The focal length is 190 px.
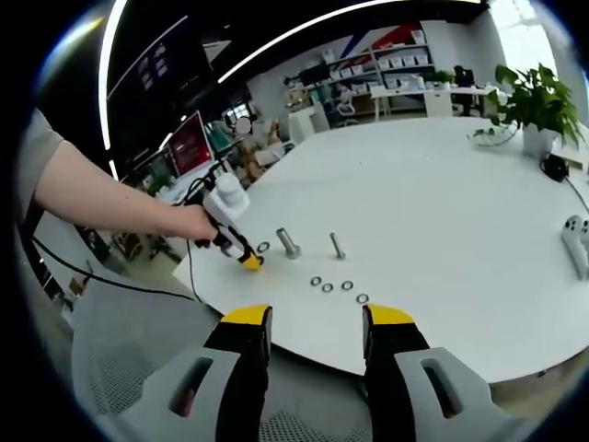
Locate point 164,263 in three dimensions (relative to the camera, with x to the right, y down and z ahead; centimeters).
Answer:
(-197.5, 58.1, 206.7)

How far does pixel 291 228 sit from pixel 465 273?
0.386 m

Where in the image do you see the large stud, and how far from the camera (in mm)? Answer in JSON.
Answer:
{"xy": [288, 243], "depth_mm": 380}

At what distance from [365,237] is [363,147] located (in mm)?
509

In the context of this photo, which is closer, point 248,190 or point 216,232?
point 216,232

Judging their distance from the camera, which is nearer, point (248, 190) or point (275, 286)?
point (275, 286)

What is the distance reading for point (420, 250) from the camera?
0.961 ft

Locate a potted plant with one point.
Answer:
[529,101]

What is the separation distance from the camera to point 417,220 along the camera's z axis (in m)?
0.344

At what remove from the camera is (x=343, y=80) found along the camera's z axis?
4.126 metres

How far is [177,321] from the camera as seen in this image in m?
0.356

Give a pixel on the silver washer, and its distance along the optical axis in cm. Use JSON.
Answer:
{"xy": [263, 247], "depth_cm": 45.8}

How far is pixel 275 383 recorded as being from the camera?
203 mm

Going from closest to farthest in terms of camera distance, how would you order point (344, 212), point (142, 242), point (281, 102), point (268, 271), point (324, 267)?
1. point (324, 267)
2. point (268, 271)
3. point (344, 212)
4. point (142, 242)
5. point (281, 102)

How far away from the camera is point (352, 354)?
0.208 m

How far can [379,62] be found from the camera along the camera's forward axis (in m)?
3.366

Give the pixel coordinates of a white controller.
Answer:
[578, 241]

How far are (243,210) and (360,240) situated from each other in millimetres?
223

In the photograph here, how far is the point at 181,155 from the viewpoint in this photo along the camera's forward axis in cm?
77.6

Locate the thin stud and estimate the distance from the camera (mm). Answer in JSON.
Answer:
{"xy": [337, 245], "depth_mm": 331}

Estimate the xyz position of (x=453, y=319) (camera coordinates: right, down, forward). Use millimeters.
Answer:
(192, 132, 182)

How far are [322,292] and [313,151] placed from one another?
75.7cm
